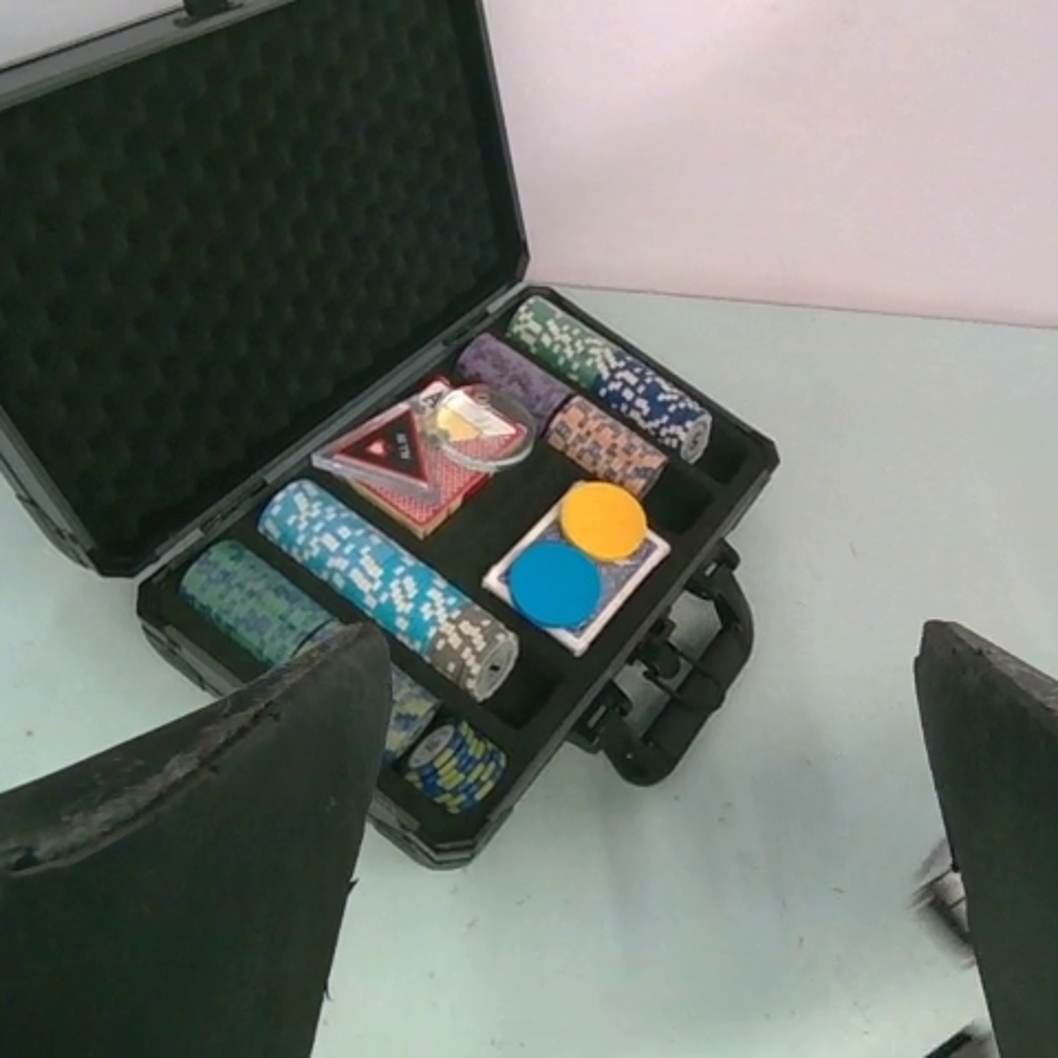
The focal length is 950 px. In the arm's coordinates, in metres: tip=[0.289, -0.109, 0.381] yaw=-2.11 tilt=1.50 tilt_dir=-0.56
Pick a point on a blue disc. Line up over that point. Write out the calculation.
Blue disc: pixel (556, 585)
Where the gripper would land: (444, 1015)
Gap right in the picture: about 0.027 m
Gap up in the picture: about 0.200 m
Picture right, in the arm's axes = (cos(yaw), sin(yaw)) = (cos(-2.11), sin(-2.11)) = (-0.513, -0.858)
Picture up, in the arm's axes = (-sin(yaw), cos(yaw)) = (0.858, -0.513)
Move = gap right * picture right + gap up * picture up = 0.027 * (-0.513, -0.858) + 0.200 * (0.858, -0.513) = (0.158, -0.126) m
Goal = tip + move = (0.289, -0.109) + (0.158, -0.126) = (0.447, -0.235) m
Length of the move = sqrt(0.158^2 + (-0.126)^2) = 0.202 m
Lined up already (within 0.02 m)? 0.202 >= 0.02, so no
